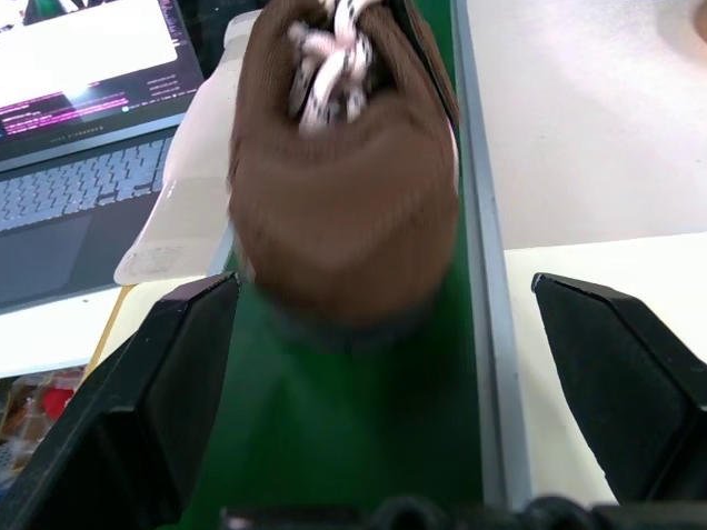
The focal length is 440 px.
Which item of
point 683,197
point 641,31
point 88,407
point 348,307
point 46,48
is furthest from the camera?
point 46,48

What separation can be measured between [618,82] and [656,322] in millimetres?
261

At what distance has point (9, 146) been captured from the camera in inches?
17.61

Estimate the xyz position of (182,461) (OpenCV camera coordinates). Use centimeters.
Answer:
(-2.7, 3.2, 6.9)

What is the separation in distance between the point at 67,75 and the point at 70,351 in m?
0.27

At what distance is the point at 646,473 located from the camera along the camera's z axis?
67 mm

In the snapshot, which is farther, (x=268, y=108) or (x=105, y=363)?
(x=268, y=108)

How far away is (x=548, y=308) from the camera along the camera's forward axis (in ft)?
0.33

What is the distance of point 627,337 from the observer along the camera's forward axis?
72 millimetres

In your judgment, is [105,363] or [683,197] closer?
[105,363]

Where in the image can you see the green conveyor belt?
(364,422)

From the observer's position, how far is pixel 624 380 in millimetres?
72

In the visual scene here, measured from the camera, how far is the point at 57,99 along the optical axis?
1.394ft

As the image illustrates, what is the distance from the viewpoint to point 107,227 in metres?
0.38

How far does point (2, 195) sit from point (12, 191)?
13mm

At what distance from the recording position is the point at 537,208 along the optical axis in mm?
208

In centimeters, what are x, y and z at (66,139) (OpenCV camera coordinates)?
(-29.5, -12.9, 44.4)

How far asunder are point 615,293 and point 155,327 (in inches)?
3.29
